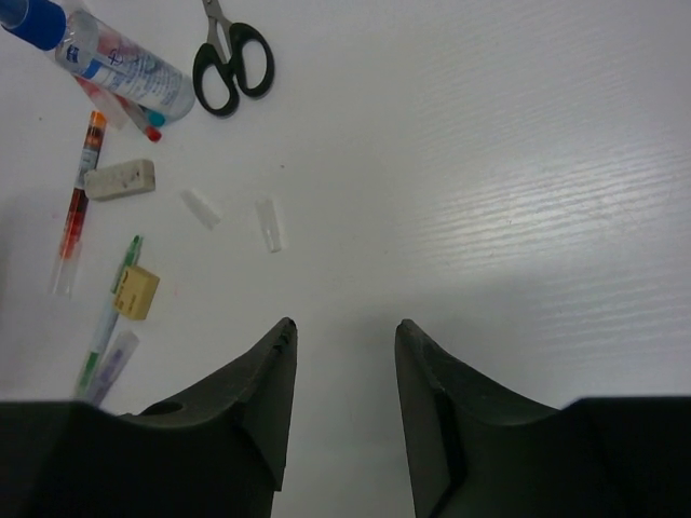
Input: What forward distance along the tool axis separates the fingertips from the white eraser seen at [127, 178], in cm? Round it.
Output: Approximately 15 cm.
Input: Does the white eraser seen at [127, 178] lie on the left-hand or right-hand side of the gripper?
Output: Pretty sure it's left.
